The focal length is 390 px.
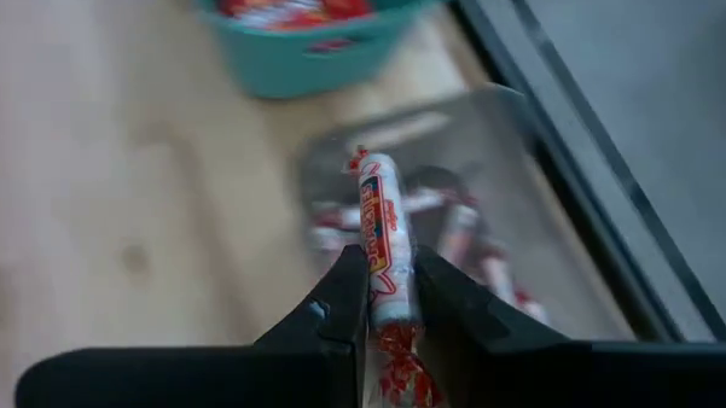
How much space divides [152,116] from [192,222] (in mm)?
75

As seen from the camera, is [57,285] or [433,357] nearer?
[433,357]

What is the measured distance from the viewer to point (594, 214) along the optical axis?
0.28 metres

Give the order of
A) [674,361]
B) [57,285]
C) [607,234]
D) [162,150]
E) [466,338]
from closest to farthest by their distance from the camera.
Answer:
[674,361], [466,338], [57,285], [162,150], [607,234]

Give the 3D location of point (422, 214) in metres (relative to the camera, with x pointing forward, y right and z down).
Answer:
(0.257, 0.038, 0.007)

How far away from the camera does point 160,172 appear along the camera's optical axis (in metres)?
0.23

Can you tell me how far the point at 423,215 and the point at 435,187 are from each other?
0.02 meters

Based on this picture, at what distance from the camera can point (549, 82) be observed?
0.33m

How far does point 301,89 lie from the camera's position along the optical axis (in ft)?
0.84

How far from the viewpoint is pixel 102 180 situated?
226mm

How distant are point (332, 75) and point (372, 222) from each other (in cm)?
16.9

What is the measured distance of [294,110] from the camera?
10.61 inches

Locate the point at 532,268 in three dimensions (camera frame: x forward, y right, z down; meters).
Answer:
(0.264, 0.113, 0.043)

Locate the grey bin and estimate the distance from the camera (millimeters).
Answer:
[541, 215], 282 millimeters

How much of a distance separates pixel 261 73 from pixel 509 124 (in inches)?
7.37

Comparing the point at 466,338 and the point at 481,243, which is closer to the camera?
the point at 466,338

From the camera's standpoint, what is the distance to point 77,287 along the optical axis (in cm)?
20.5

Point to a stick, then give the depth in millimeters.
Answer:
[382,233], 104 millimeters

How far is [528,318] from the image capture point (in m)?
0.07
